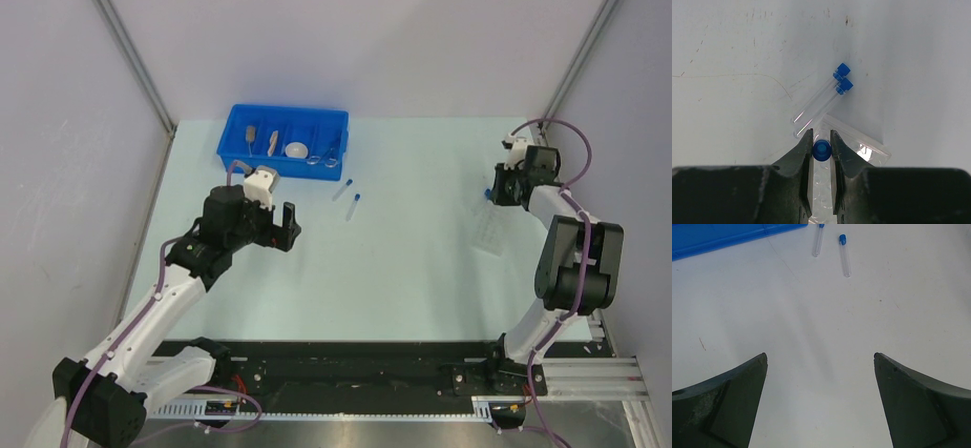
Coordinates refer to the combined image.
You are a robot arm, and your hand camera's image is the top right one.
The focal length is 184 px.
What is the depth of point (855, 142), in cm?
20.6
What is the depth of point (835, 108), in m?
0.205
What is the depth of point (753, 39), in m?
0.207
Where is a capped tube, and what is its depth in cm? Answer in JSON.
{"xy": [821, 150], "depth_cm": 12.1}
